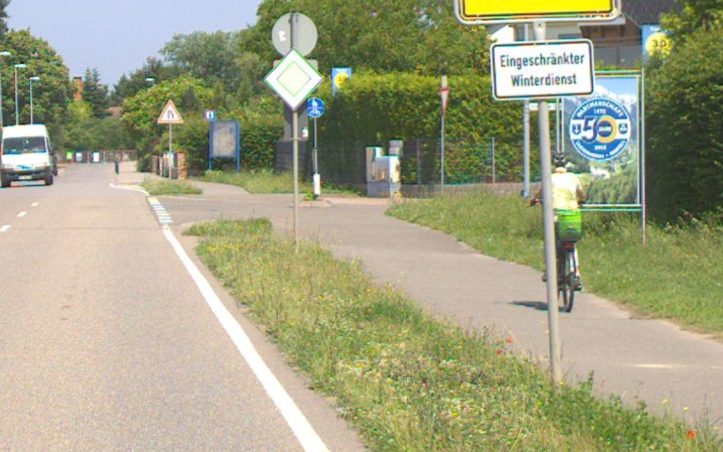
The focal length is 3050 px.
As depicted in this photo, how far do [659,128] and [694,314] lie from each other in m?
14.7

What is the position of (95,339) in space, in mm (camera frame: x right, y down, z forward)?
(-2122, 903, 24295)

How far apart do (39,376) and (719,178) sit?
30104 millimetres

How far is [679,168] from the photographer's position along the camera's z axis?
2097 inches

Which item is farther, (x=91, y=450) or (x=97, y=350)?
(x=97, y=350)

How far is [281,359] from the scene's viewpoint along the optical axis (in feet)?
72.6

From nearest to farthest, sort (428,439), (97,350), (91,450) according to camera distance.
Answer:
1. (428,439)
2. (91,450)
3. (97,350)

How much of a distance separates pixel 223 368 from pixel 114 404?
2.96 m

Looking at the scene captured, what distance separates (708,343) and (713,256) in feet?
44.6

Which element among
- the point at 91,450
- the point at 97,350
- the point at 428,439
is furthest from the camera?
the point at 97,350

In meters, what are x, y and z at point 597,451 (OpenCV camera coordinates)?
(1.11, 1.06, 14.49)

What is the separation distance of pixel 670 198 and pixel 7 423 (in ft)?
105

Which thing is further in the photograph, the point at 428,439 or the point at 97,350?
the point at 97,350

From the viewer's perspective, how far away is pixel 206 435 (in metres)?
16.2

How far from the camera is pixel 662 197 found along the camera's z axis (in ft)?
158

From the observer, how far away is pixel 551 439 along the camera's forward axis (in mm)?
14007

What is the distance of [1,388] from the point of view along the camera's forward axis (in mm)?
19270

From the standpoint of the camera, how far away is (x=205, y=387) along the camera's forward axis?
19.5 meters

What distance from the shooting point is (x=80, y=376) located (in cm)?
2020

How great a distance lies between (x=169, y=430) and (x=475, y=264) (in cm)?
2780

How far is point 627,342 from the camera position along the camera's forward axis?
98.7 feet

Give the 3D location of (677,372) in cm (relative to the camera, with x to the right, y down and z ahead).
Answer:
(269, 124, 2630)
